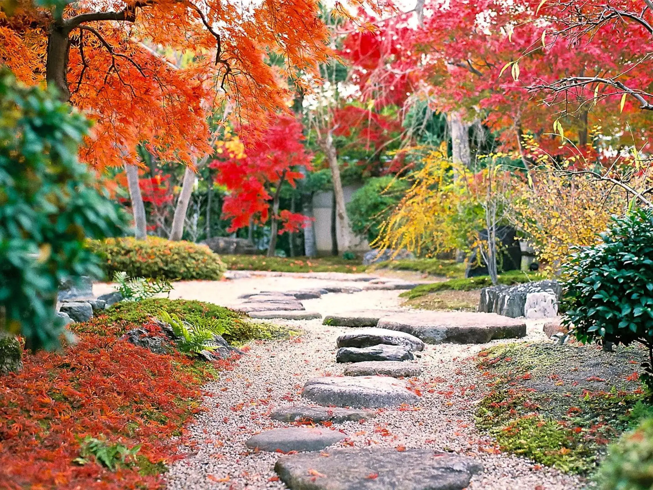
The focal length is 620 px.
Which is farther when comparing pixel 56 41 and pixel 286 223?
pixel 286 223

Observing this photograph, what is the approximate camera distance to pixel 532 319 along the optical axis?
673cm

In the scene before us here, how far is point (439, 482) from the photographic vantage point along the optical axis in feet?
8.36

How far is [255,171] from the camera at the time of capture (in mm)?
16406

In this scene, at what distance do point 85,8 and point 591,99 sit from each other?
349 centimetres

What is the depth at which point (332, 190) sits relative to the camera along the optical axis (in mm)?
19609

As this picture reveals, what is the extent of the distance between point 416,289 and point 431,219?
150 cm

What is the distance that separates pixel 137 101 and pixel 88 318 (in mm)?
2231

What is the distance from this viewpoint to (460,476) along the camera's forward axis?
8.57ft

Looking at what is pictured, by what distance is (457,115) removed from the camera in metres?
12.4

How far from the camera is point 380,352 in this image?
4953 millimetres

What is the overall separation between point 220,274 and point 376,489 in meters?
10.3

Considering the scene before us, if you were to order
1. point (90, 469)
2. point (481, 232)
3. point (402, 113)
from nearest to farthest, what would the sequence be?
point (90, 469) → point (481, 232) → point (402, 113)

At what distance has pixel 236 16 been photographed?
404 cm

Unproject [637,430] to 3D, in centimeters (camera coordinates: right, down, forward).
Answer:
(89, 53, 177)

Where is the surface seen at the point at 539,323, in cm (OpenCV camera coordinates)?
(221, 82, 642)

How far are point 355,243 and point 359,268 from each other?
12.5 feet

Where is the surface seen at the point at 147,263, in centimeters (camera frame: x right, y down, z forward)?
(-336, 35, 1162)

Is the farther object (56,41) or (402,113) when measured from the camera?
(402,113)

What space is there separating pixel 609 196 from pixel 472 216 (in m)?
3.39

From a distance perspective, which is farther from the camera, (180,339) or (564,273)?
(180,339)

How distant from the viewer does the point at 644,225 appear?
326 cm

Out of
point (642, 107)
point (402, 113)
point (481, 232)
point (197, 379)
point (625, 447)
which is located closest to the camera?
point (625, 447)
